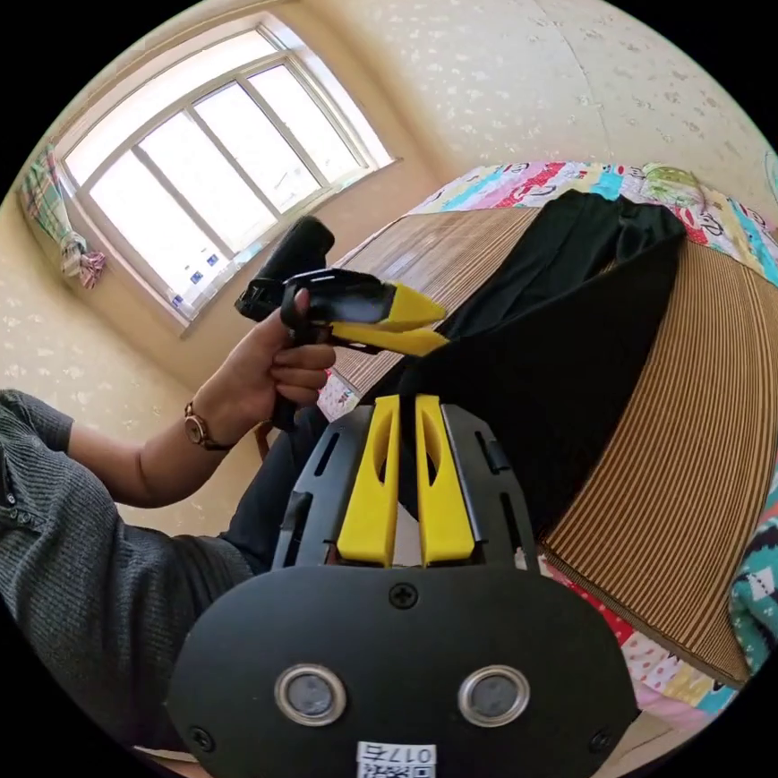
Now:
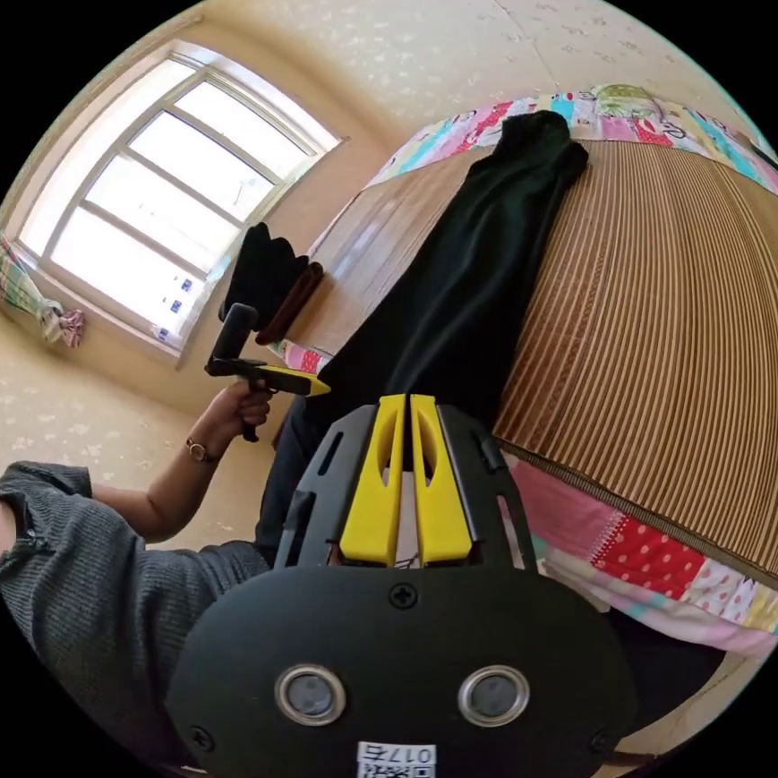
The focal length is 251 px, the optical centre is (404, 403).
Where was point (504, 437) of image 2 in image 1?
hidden
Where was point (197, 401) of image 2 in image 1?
[195, 374]
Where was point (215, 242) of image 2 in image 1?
[250, 225]
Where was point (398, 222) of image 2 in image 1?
[434, 261]
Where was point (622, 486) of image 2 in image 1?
[583, 554]
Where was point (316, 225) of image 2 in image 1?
[352, 236]
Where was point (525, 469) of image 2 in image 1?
hidden
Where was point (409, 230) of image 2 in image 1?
[444, 273]
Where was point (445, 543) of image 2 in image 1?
on the gripper
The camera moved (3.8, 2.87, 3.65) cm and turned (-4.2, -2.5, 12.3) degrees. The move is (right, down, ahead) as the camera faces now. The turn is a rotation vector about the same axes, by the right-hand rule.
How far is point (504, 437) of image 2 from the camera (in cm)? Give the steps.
Match in image 1: hidden, so can't triangulate
Estimated depth ≈ 25.3 cm
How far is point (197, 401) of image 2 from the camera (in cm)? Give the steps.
Match in image 1: (195, 374)
Lens distortion: too large to triangulate
Estimated depth ≈ 141.3 cm
